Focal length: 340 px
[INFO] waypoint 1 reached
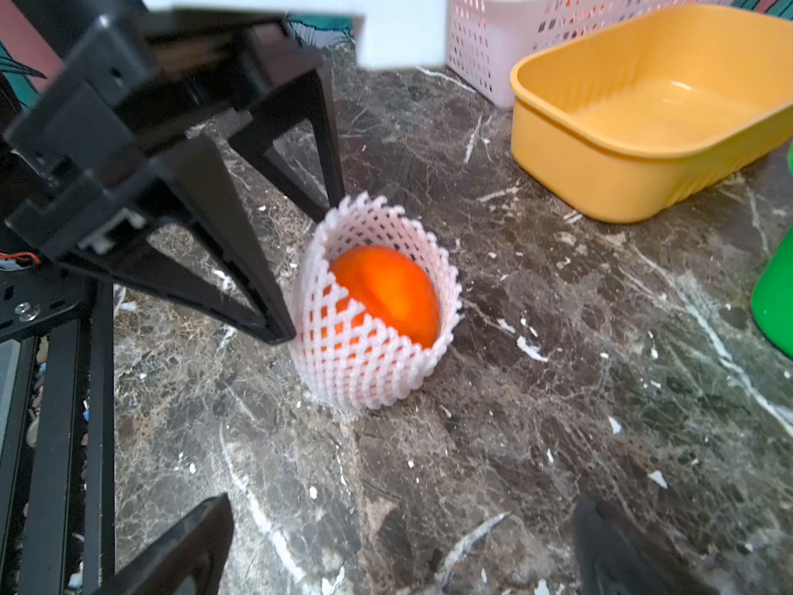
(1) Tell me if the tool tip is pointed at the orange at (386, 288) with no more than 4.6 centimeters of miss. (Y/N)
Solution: Y
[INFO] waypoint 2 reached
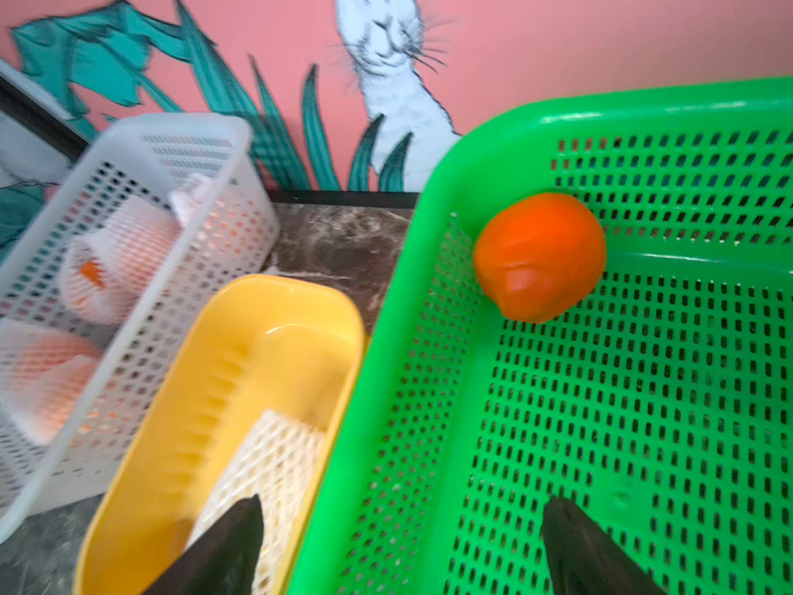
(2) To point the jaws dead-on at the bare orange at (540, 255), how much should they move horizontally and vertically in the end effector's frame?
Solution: 7.9 centimeters right / 2.9 centimeters up
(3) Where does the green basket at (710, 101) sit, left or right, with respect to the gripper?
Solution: Right
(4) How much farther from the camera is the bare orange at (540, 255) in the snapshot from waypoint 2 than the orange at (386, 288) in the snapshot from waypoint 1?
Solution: 3.1 centimeters
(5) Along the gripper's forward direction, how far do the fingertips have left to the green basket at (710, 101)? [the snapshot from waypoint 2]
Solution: 13.3 centimeters
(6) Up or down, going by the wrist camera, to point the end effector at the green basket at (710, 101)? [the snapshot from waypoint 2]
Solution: Up
